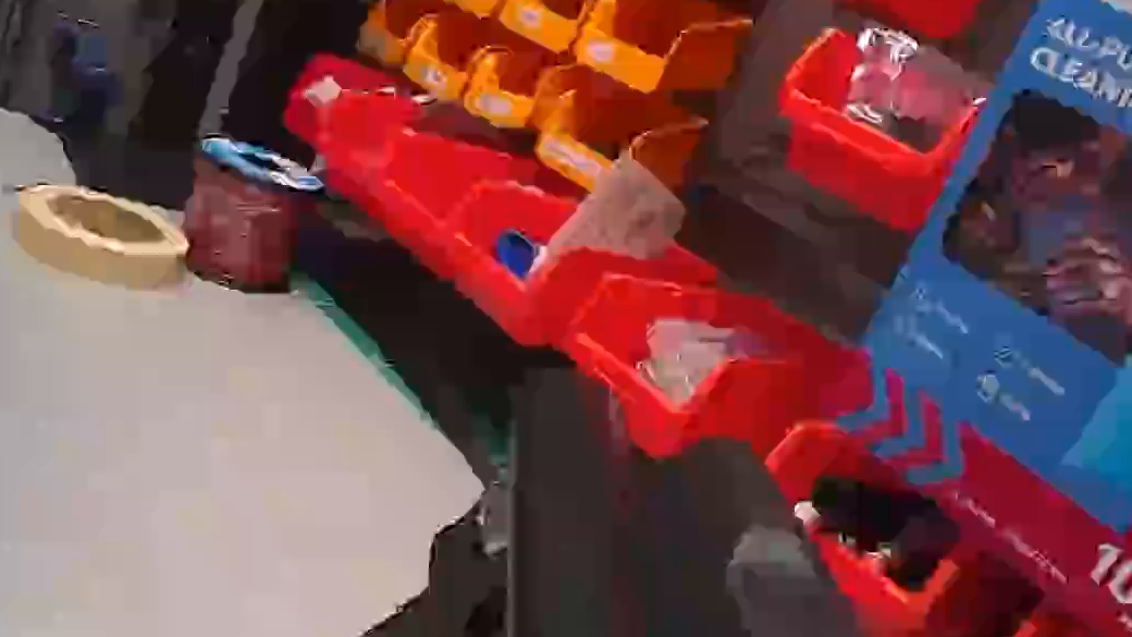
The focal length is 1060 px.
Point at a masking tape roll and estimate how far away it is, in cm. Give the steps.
Position in the image: (82, 231)
Edges: (13, 213), (185, 260)
Size in pixels = sqrt((185 - 13)^2 + (260 - 213)^2) = 178 px
Actual size ≈ 11.3 cm
Depth = focal length * actual size / size in pixels = 1060 * 11.3 / 178 = 67.3 cm
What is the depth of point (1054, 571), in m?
0.400
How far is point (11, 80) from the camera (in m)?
2.032
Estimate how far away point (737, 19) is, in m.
0.726
